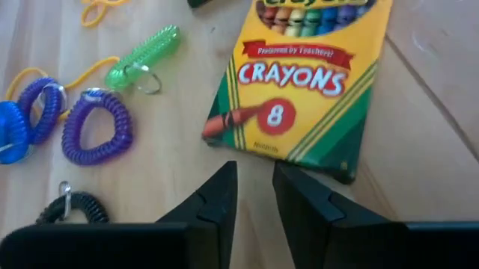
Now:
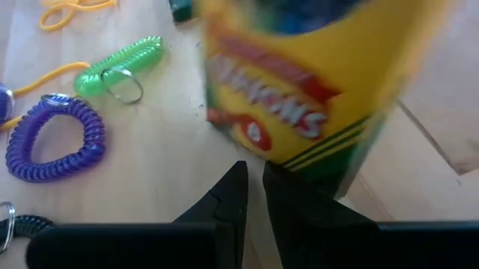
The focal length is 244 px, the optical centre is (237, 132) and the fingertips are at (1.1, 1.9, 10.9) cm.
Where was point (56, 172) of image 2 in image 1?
[96, 158]
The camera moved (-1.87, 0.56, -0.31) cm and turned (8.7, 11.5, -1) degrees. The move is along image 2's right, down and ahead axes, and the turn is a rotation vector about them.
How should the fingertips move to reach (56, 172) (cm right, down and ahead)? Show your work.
In image 1: (96, 158)
Lens distortion: small
Without the rotation = (96, 158) rotated by (-8.7, -11.5, 1) degrees = (14, 200)
Shift in x = 14 - 56 = -42 px
Pixels from centre = 14 - 237 = -223 px
Depth = (focal length × move right - pixels from centre × move ahead) / shift = (244 × (-1.87) - (-223) × (-0.31)) / (-42) = (-456.28 - 69.13) / (-42) = -525.41 / (-42) = 12.5 cm
Right of the camera = (x - centre x) × depth / focal length = (56 - 237) × 12.5 / 244 = -9.3 cm
Down from the camera = (y - centre y) × depth / focal length = (172 - 132) × 12.5 / 244 = 2.0 cm
From the fingertips = (right, down, depth) - fingertips = (-9.3, 2.0, 12.5) - (1.1, 1.9, 10.9) = (-10.4, 0.1, 1.6) cm
Would the fingertips close on that exact spot? no
